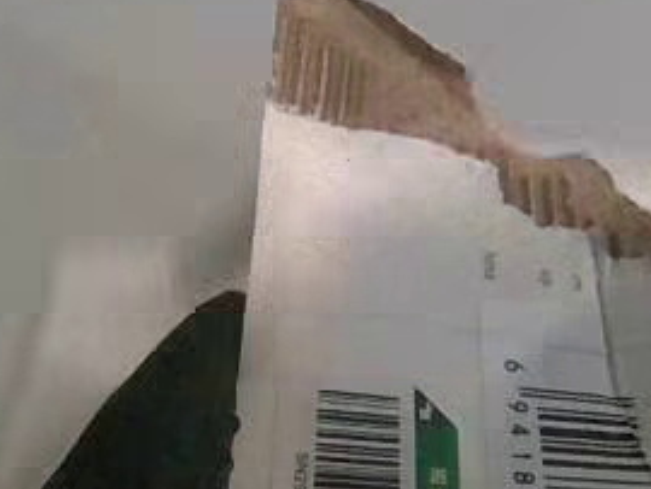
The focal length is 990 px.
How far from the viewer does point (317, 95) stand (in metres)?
0.117

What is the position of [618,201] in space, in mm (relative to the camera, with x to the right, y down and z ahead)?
(35, -5, 113)

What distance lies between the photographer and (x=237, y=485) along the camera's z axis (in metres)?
0.083

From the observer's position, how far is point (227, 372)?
0.292ft

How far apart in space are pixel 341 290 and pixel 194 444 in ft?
0.100

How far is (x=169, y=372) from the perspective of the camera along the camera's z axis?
0.283ft

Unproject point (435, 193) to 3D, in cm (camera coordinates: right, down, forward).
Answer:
(1.3, -0.6, 11.1)

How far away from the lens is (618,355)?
0.317 ft

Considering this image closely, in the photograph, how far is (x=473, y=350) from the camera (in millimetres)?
97

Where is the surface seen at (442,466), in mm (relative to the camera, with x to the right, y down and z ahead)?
(11, 20, 86)

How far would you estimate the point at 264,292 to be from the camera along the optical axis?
4.00 inches

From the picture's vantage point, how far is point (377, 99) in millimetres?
118

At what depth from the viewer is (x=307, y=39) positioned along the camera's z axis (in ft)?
0.406
